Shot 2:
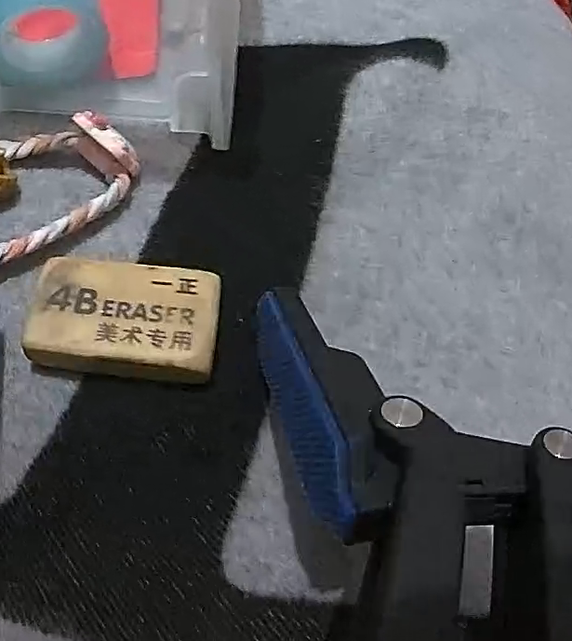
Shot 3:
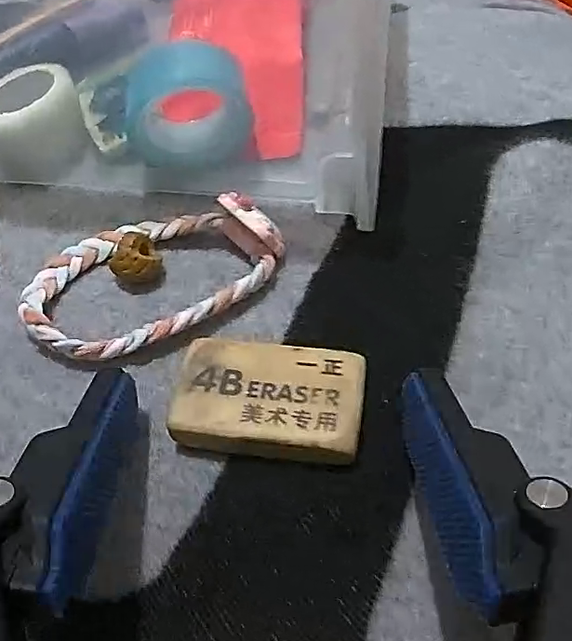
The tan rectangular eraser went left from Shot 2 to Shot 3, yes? No.
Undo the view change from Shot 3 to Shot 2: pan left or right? Left.
